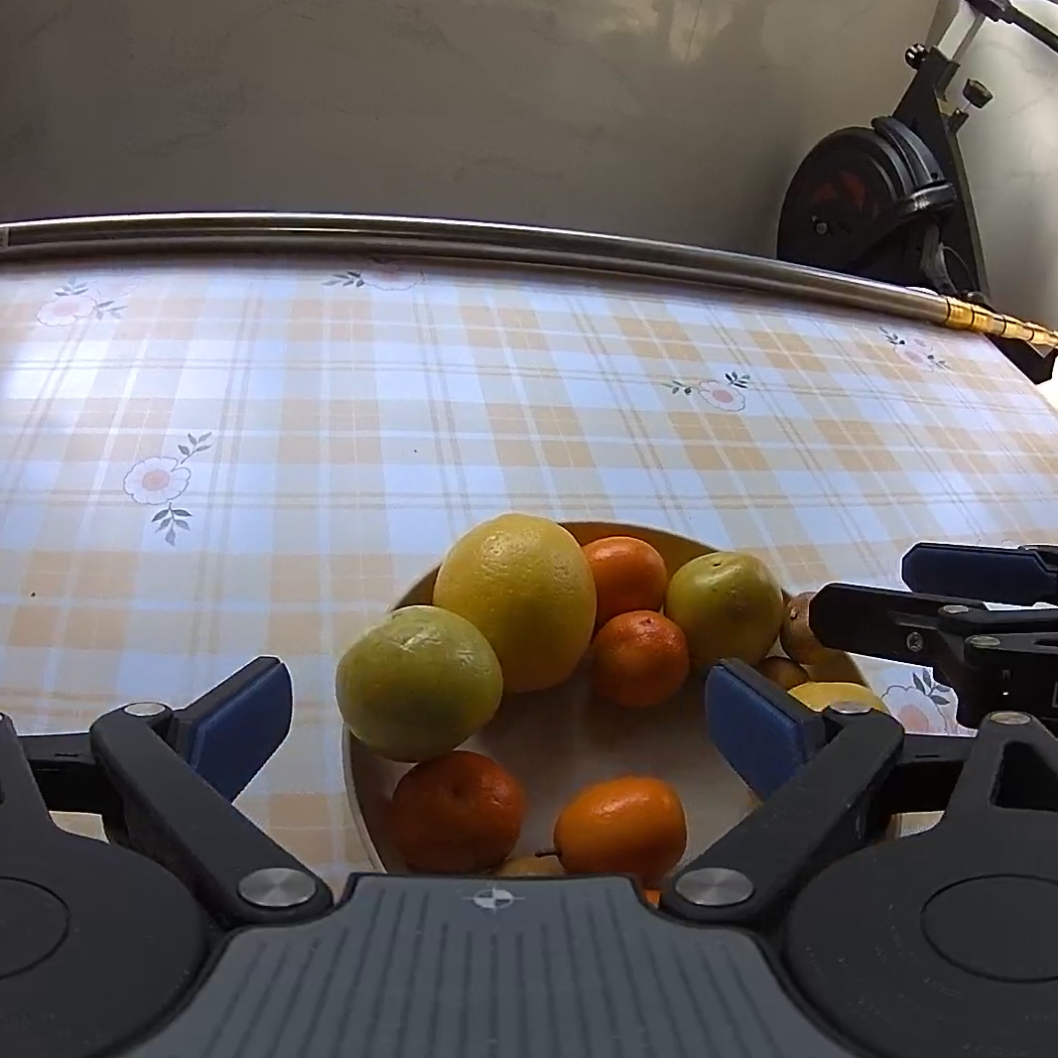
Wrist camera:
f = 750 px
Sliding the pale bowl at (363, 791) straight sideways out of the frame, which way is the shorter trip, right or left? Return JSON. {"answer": "left"}
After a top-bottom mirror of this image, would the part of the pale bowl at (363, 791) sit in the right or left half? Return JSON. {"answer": "left"}
